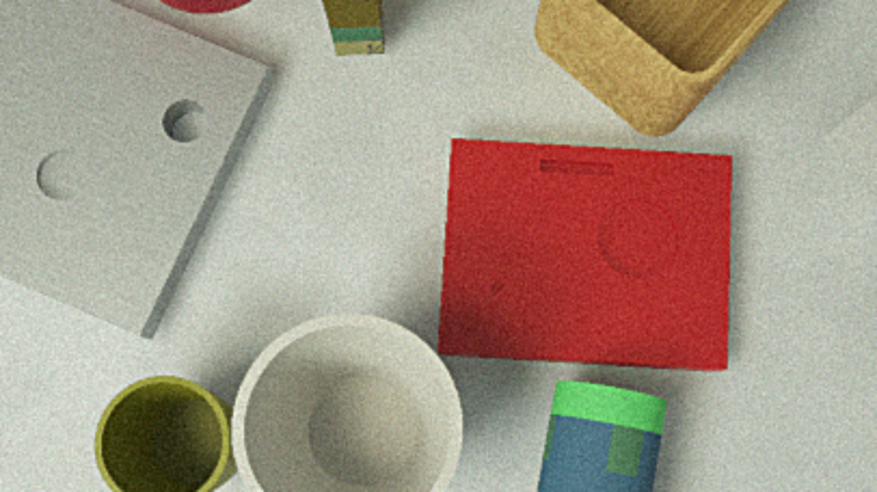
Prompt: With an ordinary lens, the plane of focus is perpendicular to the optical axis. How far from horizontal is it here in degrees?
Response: 11

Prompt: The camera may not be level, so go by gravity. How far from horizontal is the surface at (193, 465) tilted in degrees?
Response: 0

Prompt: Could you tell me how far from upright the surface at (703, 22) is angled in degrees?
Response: 90

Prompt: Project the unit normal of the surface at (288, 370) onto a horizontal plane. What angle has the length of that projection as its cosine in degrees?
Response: 10

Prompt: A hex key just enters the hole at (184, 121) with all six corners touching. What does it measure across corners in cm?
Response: 2

